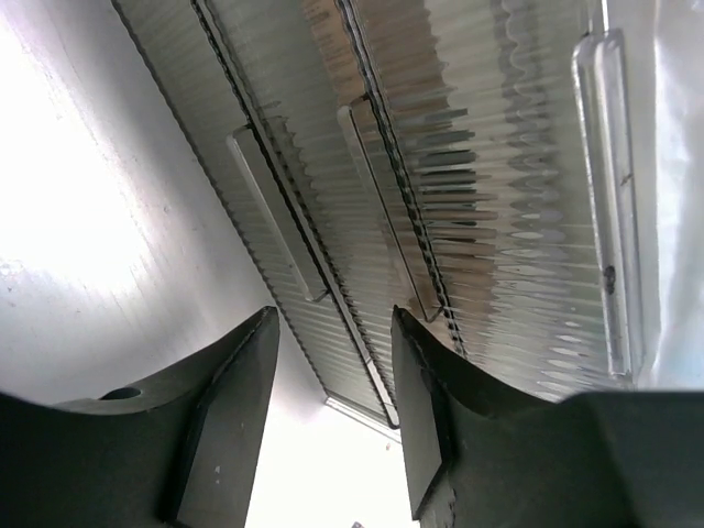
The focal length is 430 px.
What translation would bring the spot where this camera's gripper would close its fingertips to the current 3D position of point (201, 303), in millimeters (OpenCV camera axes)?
(-61, -2, 42)

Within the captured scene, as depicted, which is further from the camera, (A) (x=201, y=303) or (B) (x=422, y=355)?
(A) (x=201, y=303)

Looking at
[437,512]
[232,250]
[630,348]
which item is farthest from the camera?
[232,250]

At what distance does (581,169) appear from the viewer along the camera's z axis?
0.268ft

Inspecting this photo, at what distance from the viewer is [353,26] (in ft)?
0.305

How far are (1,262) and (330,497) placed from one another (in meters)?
0.211

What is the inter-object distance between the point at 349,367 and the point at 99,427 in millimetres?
161

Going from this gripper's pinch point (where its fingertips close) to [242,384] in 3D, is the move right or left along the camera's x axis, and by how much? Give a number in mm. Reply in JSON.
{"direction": "left", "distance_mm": 19}

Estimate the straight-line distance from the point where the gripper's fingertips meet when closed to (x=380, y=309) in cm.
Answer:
1.8

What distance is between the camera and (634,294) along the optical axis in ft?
0.303

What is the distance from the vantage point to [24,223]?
14.5 centimetres

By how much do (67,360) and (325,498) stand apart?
0.169 m

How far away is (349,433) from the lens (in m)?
0.265

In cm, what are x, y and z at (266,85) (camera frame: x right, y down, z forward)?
(-2.5, -5.4, 12.4)

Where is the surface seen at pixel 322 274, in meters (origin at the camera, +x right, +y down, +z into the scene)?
(-0.011, 0.001, 0.164)

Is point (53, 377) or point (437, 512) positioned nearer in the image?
point (437, 512)

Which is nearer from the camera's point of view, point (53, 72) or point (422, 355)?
point (422, 355)

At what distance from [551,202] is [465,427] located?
5.5cm

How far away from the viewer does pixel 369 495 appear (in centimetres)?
28.5

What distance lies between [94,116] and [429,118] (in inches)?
5.09

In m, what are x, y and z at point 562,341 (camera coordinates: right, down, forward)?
(0.053, 0.018, 0.108)

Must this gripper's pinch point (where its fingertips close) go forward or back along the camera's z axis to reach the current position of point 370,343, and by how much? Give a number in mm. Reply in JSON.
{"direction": "forward", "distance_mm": 26}

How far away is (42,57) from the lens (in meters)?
0.144

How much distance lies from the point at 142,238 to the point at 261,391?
9.1cm

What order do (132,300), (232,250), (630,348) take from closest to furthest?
1. (630,348)
2. (132,300)
3. (232,250)

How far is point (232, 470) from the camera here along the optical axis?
0.093 m

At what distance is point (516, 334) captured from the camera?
0.116 metres
